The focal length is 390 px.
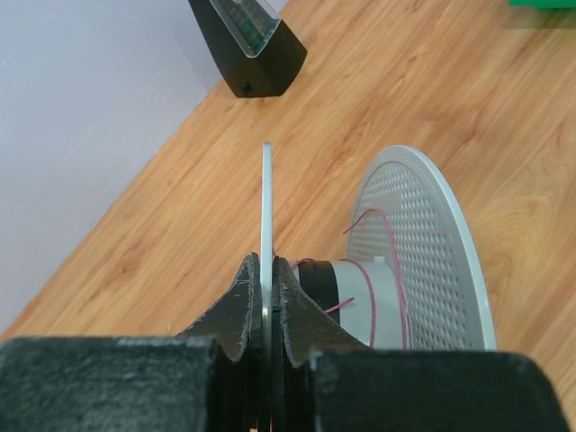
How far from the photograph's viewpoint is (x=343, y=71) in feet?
1.694

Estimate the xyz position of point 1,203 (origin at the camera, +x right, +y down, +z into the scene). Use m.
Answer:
(-0.407, -0.017, 0.530)

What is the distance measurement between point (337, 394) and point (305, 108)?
19.99 inches

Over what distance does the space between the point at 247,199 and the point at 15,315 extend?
0.440 meters

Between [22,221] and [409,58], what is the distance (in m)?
0.578

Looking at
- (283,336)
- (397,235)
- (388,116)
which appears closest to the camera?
(283,336)

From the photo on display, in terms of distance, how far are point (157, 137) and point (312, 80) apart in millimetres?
279

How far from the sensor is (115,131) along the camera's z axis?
59.8 centimetres

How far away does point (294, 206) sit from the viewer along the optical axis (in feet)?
1.409

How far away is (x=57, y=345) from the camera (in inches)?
1.29

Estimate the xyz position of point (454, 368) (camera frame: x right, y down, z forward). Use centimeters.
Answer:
(1.4, 1.3, 3.3)

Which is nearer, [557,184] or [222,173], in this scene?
[557,184]

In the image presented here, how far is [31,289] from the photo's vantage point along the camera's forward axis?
1.957ft

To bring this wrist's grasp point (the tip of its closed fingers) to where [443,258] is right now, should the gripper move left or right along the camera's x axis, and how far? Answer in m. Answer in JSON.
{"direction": "right", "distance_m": 0.062}

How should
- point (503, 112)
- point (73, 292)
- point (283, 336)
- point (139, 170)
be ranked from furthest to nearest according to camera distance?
point (139, 170)
point (73, 292)
point (503, 112)
point (283, 336)

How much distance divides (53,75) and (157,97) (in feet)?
0.493

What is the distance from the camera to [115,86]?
1.887 ft

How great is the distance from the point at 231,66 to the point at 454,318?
0.513 metres

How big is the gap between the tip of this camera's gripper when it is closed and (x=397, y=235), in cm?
6.7

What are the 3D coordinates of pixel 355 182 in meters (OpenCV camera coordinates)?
(0.069, -0.035, 0.406)

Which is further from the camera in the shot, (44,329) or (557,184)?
(44,329)

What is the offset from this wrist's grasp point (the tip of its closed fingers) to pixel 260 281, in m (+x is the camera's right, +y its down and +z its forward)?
(0.000, 0.000, -0.035)

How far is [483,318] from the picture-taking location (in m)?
0.112

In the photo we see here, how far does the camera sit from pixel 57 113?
53.8cm

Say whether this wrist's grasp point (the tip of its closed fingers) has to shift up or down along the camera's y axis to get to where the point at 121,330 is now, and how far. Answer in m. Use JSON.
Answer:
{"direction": "down", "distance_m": 0.120}

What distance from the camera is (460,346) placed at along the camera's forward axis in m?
0.123
